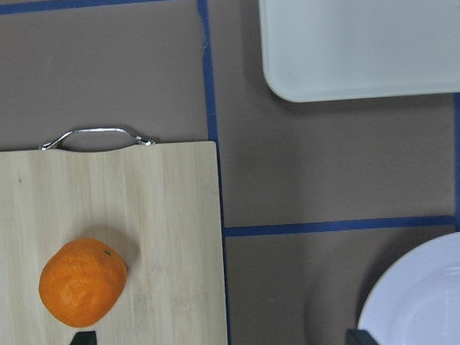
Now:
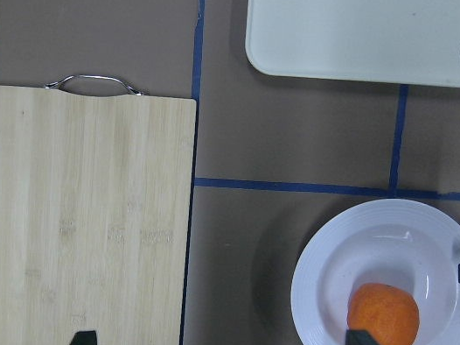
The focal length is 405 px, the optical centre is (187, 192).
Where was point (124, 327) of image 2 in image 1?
out of view
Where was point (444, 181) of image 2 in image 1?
out of view
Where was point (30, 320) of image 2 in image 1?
out of view
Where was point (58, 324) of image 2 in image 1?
out of view
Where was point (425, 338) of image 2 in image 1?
out of view
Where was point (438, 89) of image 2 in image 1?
out of view
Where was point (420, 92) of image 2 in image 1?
out of view
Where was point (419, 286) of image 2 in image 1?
out of view
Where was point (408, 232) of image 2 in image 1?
out of view
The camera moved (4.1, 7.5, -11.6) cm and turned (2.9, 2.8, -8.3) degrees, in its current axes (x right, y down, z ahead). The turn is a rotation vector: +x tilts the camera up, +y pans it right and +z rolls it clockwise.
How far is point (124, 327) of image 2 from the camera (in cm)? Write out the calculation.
In image 1: out of view, so can't triangulate
Estimated depth ≈ 48.9 cm
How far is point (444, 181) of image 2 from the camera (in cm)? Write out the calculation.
In image 1: out of view, so can't triangulate
Estimated depth ≈ 48.4 cm
